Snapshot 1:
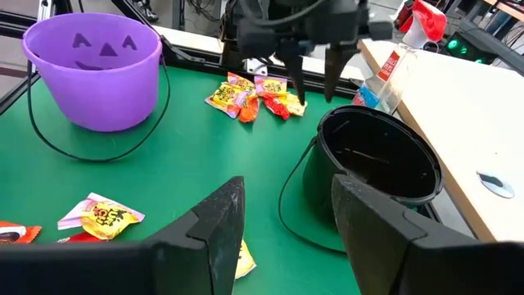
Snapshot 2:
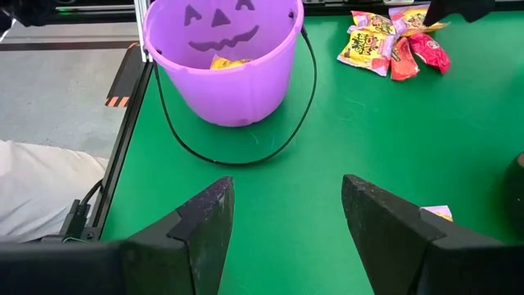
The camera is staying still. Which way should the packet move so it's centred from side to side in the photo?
left
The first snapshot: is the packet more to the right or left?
left
